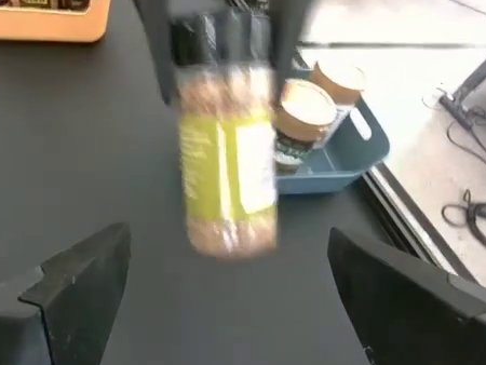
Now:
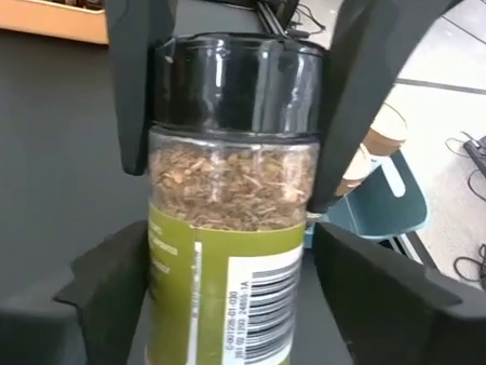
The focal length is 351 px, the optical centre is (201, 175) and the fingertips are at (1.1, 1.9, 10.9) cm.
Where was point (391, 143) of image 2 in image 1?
[351, 92]
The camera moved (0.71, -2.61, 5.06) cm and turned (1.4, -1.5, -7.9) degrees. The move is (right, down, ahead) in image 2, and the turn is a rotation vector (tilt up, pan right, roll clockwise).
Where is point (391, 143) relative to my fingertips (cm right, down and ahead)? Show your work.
Same point in image 1: (351, 92)
Lens distortion: small
Without the rotation = (351, 92) rotated by (-1.4, 1.5, 7.9) degrees = (371, 122)
Disparity in y = 122 - 143 = -21 px
Pixels from centre = 122 - 175 = -53 px
Depth = (focal length · move down - pixels from centre · move ahead) / disparity = (351 · (-2.61) - (-53) · 5.06) / (-21) = (-916.11 - (-268.18)) / (-21) = -647.93 / (-21) = 30.9 cm
Right of the camera ≈ 16.9 cm
Down from the camera ≈ -2.9 cm
From the fingertips = (right, down, depth) - fingertips = (16.9, -2.9, 30.9) - (1.1, 1.9, 10.9) = (15.8, -4.8, 20.0) cm
Would the fingertips close on that exact spot? no
